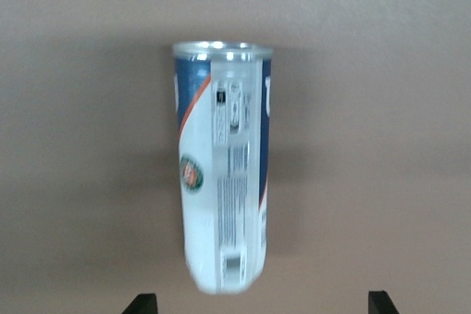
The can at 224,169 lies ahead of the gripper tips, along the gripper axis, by 4.3 inches.
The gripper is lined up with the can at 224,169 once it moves 1.4 inches left and 1.8 inches up.
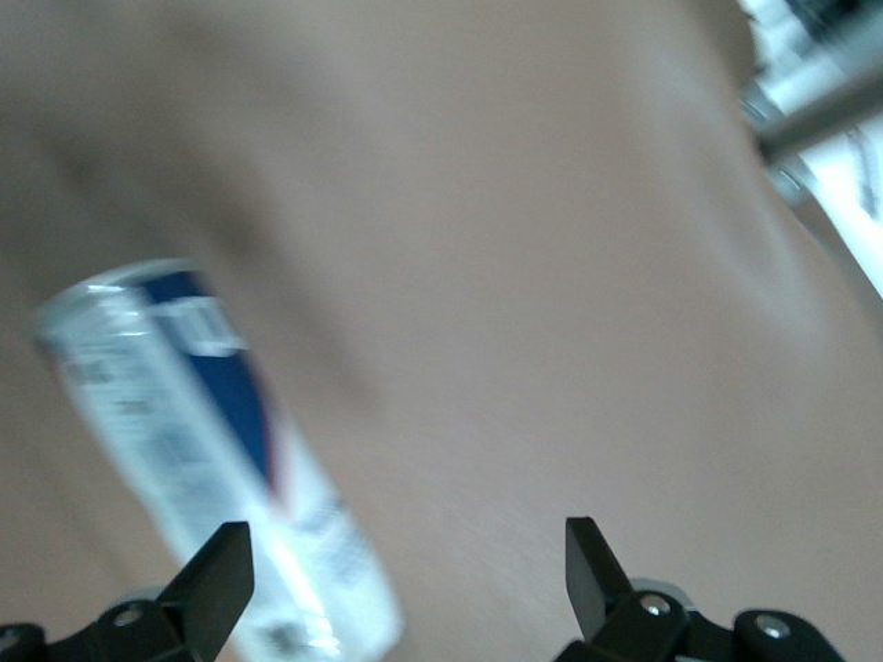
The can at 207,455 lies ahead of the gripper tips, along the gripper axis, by 2.3 inches.
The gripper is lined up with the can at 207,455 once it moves 3.5 inches left and 0.1 inches up.
